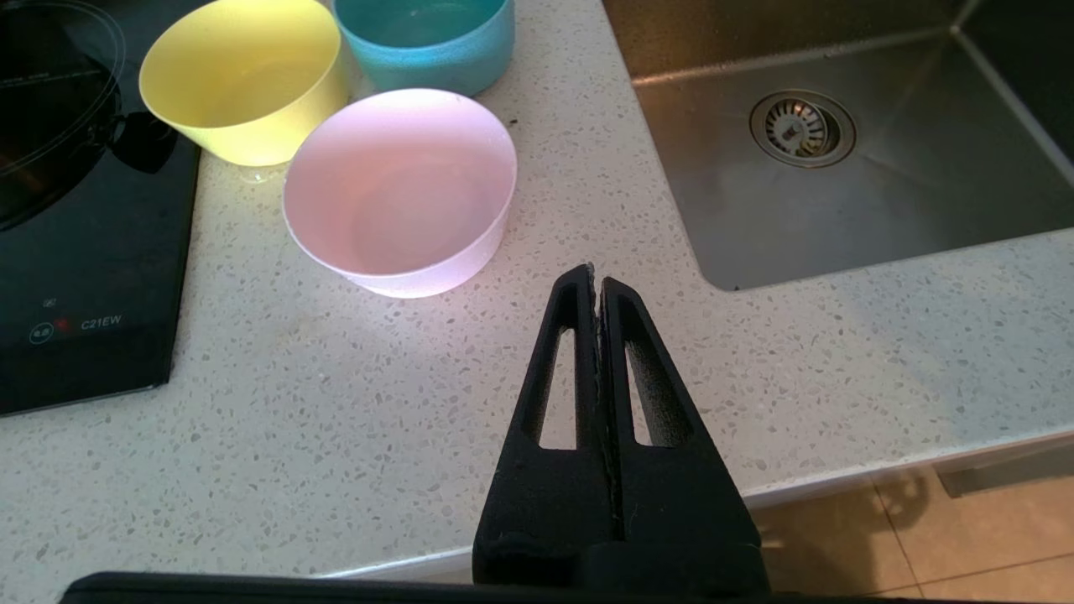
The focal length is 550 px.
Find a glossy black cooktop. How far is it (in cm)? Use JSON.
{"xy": [98, 166], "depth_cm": 35.1}
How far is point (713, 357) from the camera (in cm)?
27.0
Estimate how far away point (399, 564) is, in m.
0.24
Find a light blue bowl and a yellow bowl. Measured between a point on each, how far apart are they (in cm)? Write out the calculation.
Light blue bowl: pixel (438, 26), depth ≈ 37.2 cm
Yellow bowl: pixel (240, 78), depth ≈ 36.3 cm
Offset in the image plane ≈ 13.6 cm
Depth offset = 37.2 − 36.3 = 0.9 cm
Distance = √(offset in the image plane² + depth offset²) = √(13.6² + 0.9²) = 13.6 cm
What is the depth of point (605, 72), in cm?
34.9
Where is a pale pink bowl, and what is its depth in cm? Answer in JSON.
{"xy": [404, 166], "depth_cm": 31.7}
